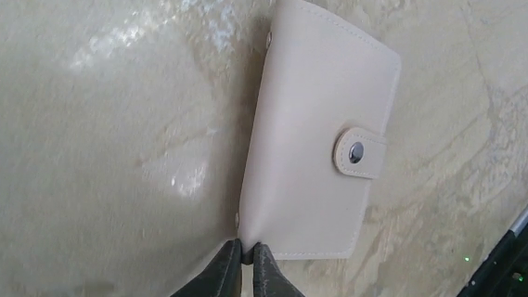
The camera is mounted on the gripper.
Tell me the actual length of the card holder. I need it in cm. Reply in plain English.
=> Roughly 10.4 centimeters.
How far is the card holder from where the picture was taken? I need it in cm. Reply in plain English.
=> I'd say 15.6 centimeters.
